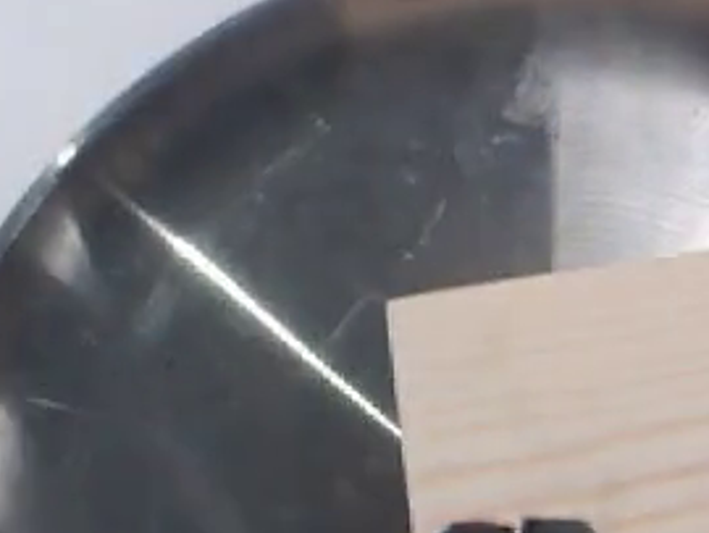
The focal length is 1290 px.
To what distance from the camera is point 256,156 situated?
0.280m

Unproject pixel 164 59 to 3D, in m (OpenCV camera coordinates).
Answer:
(-0.040, -0.045, 0.289)

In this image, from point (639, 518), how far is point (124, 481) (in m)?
0.128

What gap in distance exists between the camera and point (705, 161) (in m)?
0.261

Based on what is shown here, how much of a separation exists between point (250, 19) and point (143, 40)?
25 millimetres

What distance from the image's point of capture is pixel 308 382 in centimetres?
26.7

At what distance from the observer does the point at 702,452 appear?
6.87 inches

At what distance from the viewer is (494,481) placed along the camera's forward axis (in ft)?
0.589

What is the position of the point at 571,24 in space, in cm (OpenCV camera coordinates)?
(4.5, -5.1, 27.1)

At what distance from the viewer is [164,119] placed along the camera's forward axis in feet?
0.932

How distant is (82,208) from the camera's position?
281mm

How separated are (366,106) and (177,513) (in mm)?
93

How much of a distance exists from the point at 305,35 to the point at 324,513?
0.333 ft

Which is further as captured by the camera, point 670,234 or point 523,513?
point 670,234

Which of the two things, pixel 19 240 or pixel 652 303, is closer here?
pixel 652 303

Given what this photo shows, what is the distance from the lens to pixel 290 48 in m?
0.282

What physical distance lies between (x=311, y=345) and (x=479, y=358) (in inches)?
3.48

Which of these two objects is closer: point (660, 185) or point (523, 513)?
point (523, 513)

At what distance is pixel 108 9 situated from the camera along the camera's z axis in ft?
0.973

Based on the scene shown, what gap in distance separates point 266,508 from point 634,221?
0.095 metres

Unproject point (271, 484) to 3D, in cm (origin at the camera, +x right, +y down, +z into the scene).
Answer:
(-1.7, 4.4, 26.4)
